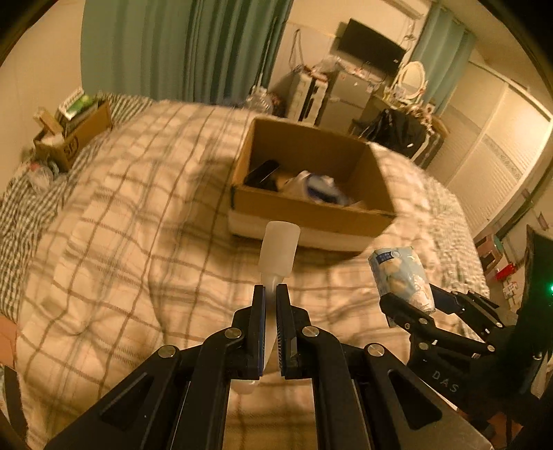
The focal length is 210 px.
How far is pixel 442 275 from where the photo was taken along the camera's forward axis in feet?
1.091

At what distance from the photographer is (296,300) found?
0.883ft

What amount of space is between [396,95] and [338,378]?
2.608 metres

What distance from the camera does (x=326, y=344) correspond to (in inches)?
2.70

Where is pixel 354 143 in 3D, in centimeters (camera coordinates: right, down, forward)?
(15.4, -16.6, 33.5)

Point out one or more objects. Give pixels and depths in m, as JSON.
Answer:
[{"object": "translucent white plastic bottle", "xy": [278, 250], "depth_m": 0.124}]

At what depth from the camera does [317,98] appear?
1.571 m

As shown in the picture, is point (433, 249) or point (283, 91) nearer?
point (433, 249)

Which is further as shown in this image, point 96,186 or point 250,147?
point 250,147

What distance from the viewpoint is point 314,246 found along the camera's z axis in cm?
29.2

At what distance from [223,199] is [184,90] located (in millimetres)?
2072

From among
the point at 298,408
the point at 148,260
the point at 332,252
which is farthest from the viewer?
the point at 332,252

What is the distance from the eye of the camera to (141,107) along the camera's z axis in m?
0.442

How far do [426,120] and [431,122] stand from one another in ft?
0.202

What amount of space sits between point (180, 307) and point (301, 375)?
0.197 m

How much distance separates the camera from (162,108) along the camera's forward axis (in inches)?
16.37

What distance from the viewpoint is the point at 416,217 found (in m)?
0.398

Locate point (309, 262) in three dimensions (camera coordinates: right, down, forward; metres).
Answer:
(0.059, 0.039, 0.302)
